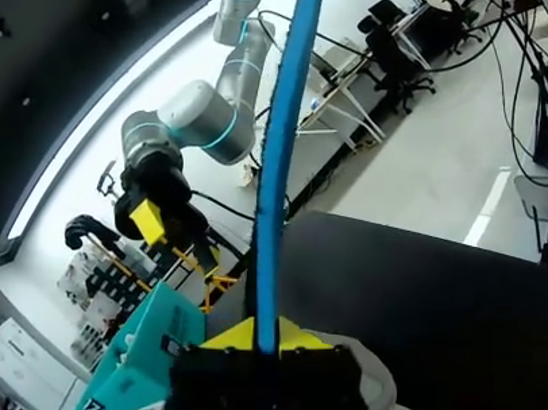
| range to the spot at (363, 50) (feet) | 11.0 |
| range to the spot at (118, 153) (feet) | 9.6 |
| range to the spot at (93, 86) (feet) | 8.3 |
| range to the spot at (390, 35) (feet) | 7.9 |
| range to the spot at (378, 108) (feet) | 11.1 |
| range to the spot at (351, 302) (feet) | 1.1 |
| est. distance the spot at (378, 108) to the spot at (363, 50) (feet) | 2.8 |
